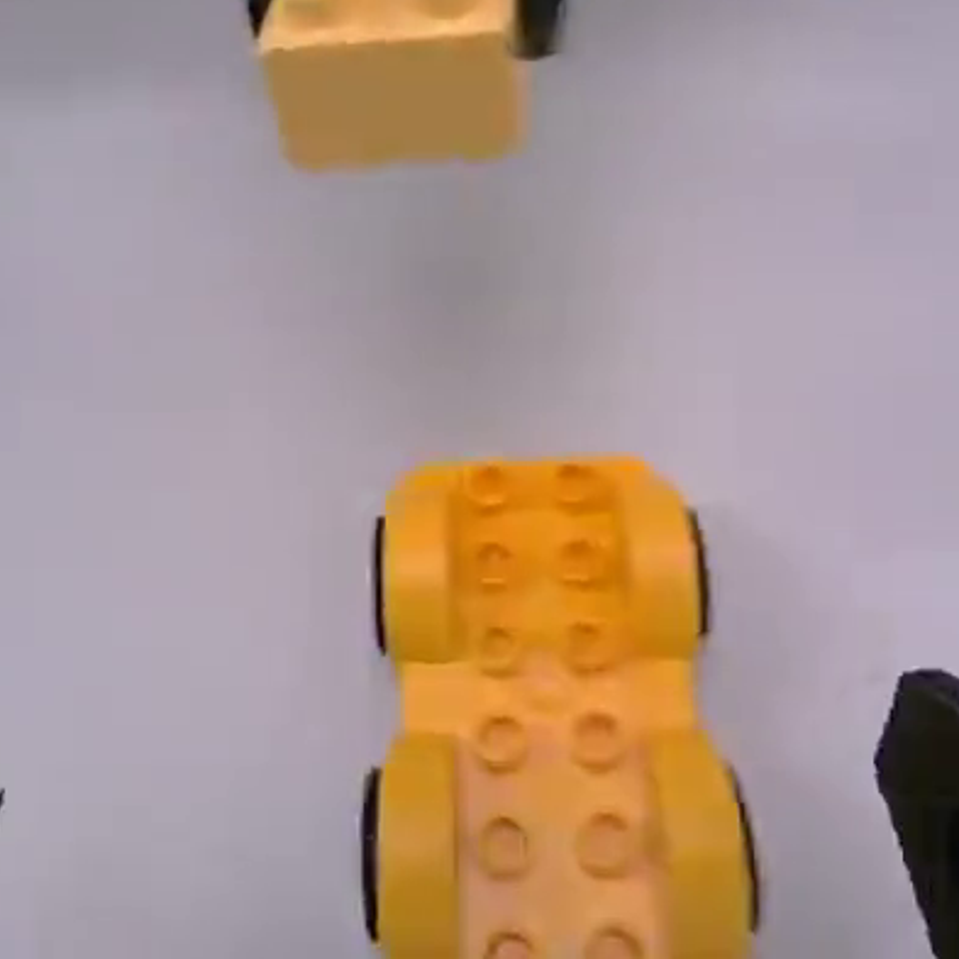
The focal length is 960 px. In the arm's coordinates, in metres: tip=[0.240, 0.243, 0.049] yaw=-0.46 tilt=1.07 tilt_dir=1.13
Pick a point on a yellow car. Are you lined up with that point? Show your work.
Yellow car: pixel (552, 813)
Spot straight below the gripper: (448, 838)
Error right in the picture ~ 0.015 m
Error up in the picture ~ 0.005 m
Picture right, in the arm's axes = (cos(yaw), sin(yaw)) = (cos(-0.46), sin(-0.46)) = (0.896, -0.444)
Picture up, in the arm's axes = (-sin(yaw), cos(yaw)) = (0.444, 0.896)
Move = error right * picture right + error up * picture up = 0.015 * (0.896, -0.444) + 0.005 * (0.444, 0.896) = (0.016, -0.002) m
New position = tip + move = (0.240, 0.243) + (0.016, -0.002) = (0.256, 0.241) m
Length of the move = sqrt(0.016**2 + (-0.002)**2) = 0.016 m
Lined up (within 0.02 m)? 0.016 < 0.02, so yes
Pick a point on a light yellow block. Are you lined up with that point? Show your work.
Light yellow block: pixel (389, 30)
Spot straight below the gripper: (448, 838)
Error right in the picture ~ -0.005 m
Error up in the picture ~ 0.075 m
Picture right, in the arm's axes = (cos(yaw), sin(yaw)) = (cos(-0.46), sin(-0.46)) = (0.896, -0.444)
Picture up, in the arm's axes = (-sin(yaw), cos(yaw)) = (0.444, 0.896)
Move = error right * picture right + error up * picture up = -0.005 * (0.896, -0.444) + 0.075 * (0.444, 0.896) = (0.029, 0.069) m
New position = tip + move = (0.240, 0.243) + (0.029, 0.069) = (0.269, 0.312) m
Length of the move = sqrt(0.029**2 + 0.069**2) = 0.075 m
Lined up (within 0.02 m)? 0.075 >= 0.02, so no
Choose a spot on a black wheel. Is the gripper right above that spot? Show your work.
Black wheel: pixel (379, 542)
Spot straight below the gripper: (448, 838)
Error right in the picture ~ -0.013 m
Error up in the picture ~ 0.053 m
Picture right, in the arm's axes = (cos(yaw), sin(yaw)) = (cos(-0.46), sin(-0.46)) = (0.896, -0.444)
Picture up, in the arm's axes = (-sin(yaw), cos(yaw)) = (0.444, 0.896)
Move = error right * picture right + error up * picture up = -0.013 * (0.896, -0.444) + 0.053 * (0.444, 0.896) = (0.012, 0.053) m
New position = tip + move = (0.240, 0.243) + (0.012, 0.053) = (0.252, 0.296) m
Length of the move = sqrt(0.012**2 + 0.053**2) = 0.054 m
Lined up (within 0.02 m)? 0.054 >= 0.02, so no
